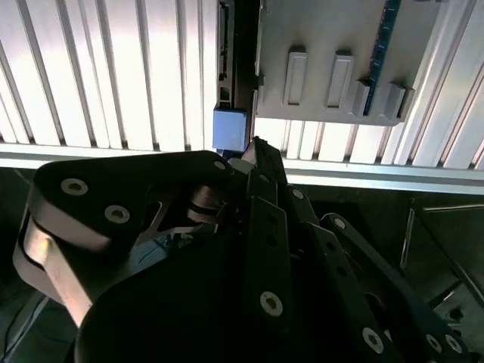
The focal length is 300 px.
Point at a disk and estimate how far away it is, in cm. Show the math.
Position in the image: (230, 129)
Edge pixels: (229, 150), (230, 109)
Apparent size = √((230 − 229)² + (150 − 109)²) = 41 px
Real size ≈ 2.7 cm
Distance from the camera = focal length × real size / apparent size = 300 × 2.7 / 41 = 19.8 cm
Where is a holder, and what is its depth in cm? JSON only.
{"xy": [324, 45], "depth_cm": 29.4}
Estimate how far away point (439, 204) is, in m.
1.215
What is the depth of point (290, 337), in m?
0.065
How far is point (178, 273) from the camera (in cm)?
6.9
